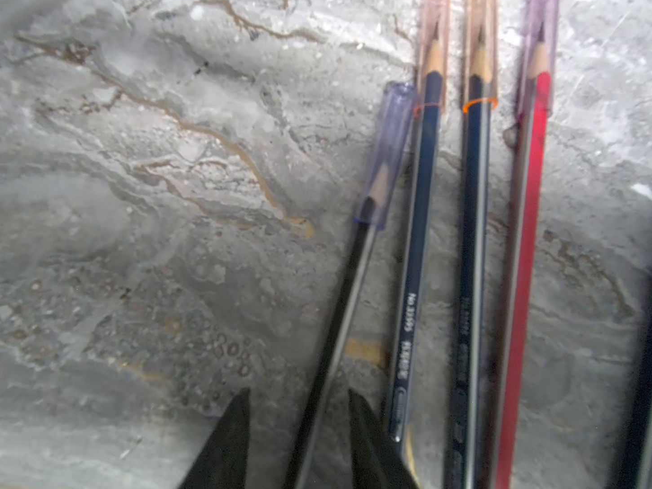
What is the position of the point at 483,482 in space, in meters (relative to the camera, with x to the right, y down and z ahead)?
(0.051, 0.073, 0.104)

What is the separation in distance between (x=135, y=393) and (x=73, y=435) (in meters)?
0.022

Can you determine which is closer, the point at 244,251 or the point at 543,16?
the point at 244,251

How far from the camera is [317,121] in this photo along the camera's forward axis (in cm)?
10.5

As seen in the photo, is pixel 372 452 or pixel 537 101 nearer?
pixel 372 452

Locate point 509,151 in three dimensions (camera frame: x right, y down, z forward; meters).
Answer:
(0.065, -0.031, 0.114)

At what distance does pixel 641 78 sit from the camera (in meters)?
0.123

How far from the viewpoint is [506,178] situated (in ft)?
0.369

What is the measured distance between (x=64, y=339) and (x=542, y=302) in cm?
15.9

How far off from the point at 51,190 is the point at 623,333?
0.200 metres

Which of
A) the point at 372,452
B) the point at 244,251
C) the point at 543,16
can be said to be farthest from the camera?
the point at 543,16

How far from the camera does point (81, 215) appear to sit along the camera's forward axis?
0.303 feet

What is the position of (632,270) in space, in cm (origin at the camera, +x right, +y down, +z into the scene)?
(10.9, 0.9, 11.7)

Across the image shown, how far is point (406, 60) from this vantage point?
0.111 meters

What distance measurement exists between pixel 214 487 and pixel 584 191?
0.144 metres

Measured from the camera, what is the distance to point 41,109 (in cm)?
9.3

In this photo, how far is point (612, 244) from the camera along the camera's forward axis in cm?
11.6

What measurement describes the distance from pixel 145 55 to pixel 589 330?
17.8cm

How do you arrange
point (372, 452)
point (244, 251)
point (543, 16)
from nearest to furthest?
point (372, 452)
point (244, 251)
point (543, 16)

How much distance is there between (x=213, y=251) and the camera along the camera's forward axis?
0.319ft

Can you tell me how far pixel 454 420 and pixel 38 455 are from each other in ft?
0.433

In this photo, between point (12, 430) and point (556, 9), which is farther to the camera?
point (556, 9)

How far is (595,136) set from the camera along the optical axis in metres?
0.119
